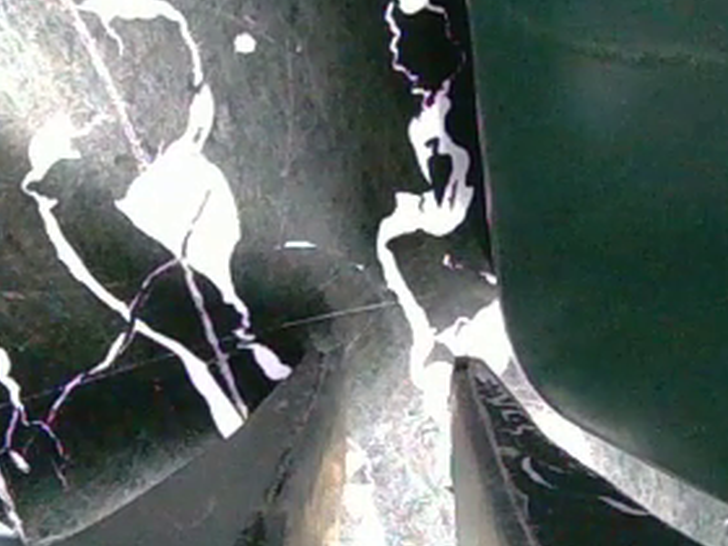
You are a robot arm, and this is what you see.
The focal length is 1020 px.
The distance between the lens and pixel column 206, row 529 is 84 millimeters.
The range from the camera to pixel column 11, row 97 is 117 millimeters.
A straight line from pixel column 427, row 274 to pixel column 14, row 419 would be 66 millimeters long.
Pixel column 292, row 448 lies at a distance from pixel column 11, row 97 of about 52 millimeters.
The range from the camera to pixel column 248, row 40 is 133 millimeters.
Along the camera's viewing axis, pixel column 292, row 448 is 106 millimeters out.
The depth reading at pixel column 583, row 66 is 119 millimeters.
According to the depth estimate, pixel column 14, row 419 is 126 millimeters from the camera.
